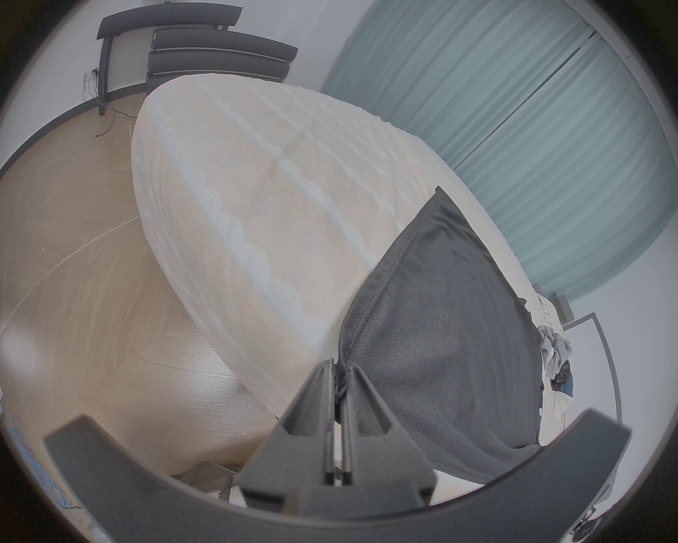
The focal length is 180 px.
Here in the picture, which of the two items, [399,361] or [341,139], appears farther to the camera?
[341,139]

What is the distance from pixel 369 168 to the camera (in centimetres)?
22.9

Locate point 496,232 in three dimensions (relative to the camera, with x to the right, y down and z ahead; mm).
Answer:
(828, -208, 758)

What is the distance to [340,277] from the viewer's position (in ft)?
0.41

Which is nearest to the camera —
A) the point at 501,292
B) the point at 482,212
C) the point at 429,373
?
the point at 429,373

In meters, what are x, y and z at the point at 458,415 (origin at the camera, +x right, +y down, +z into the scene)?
(0.111, 0.131, 0.120)

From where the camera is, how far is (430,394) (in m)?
0.12

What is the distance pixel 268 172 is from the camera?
13.4cm

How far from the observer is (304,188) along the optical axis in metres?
0.14

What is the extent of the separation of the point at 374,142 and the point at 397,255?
29.0 centimetres

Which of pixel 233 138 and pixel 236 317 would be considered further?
pixel 233 138

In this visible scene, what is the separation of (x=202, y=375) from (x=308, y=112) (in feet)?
1.93

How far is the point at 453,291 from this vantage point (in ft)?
0.64

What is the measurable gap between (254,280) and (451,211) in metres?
0.35

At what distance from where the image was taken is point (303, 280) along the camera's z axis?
0.365 feet

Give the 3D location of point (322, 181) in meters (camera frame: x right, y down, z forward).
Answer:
(-0.014, -0.084, 0.160)

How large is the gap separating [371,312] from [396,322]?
25 millimetres

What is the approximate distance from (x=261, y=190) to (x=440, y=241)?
0.23 meters

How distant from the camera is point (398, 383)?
0.11 m

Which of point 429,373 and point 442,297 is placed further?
point 442,297

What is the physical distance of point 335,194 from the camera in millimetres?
160

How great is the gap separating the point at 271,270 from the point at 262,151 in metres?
0.12

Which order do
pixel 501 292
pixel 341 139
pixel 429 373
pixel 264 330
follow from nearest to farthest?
pixel 264 330
pixel 429 373
pixel 341 139
pixel 501 292
